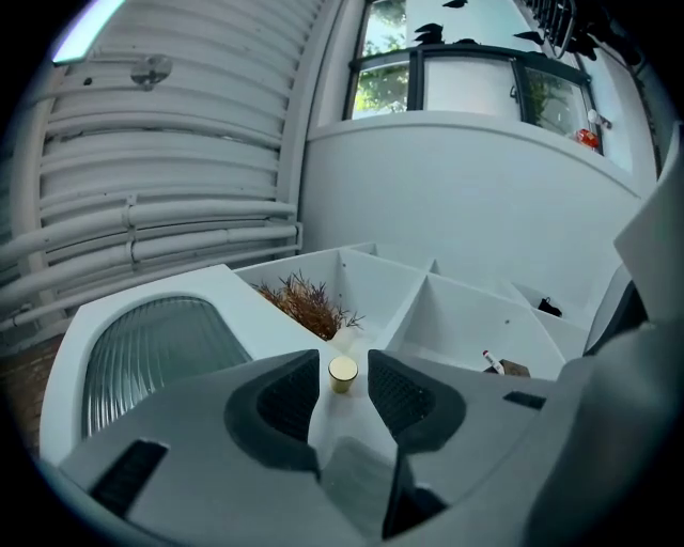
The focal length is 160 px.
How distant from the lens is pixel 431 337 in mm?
462

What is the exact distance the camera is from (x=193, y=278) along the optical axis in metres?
0.184

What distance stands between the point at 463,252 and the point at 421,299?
0.482 metres

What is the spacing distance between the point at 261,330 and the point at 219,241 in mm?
855

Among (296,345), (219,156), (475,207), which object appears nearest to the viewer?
(296,345)

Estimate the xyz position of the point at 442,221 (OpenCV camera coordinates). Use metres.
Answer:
(0.514, -0.250, 0.745)

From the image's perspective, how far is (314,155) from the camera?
1.152m

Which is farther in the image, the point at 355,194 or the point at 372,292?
the point at 355,194

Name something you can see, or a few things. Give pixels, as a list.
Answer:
- knob [343, 374]

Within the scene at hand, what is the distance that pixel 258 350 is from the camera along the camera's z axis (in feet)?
0.401

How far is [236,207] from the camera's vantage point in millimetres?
751

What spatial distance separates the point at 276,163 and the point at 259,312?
1545 millimetres

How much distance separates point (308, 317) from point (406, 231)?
786 mm

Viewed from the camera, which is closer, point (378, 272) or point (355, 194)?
point (378, 272)

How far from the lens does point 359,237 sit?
106.5 centimetres

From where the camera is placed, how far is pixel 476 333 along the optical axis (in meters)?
0.379

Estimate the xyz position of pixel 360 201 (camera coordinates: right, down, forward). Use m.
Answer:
(0.111, -0.449, 1.008)

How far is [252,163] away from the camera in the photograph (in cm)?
106.2
